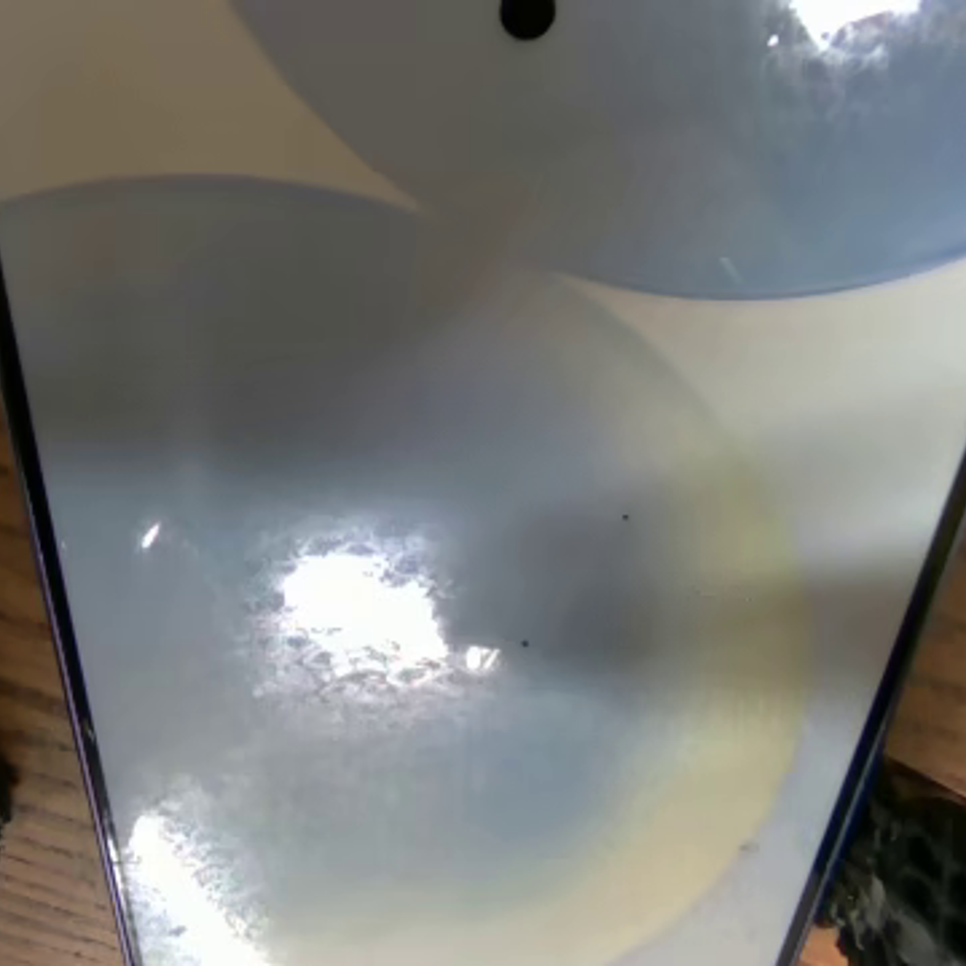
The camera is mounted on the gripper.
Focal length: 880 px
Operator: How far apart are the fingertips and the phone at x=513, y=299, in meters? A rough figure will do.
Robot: 0.06 meters
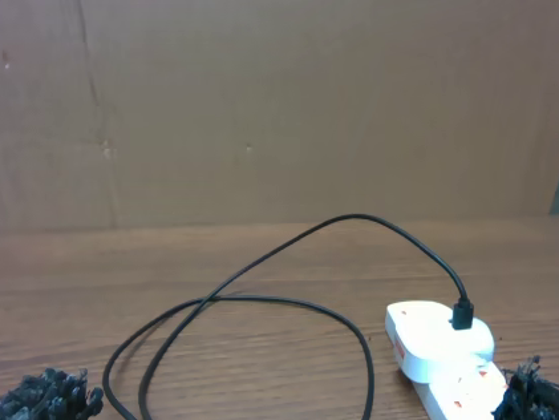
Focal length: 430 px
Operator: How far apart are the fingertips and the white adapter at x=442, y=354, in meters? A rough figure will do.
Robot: 0.24 meters
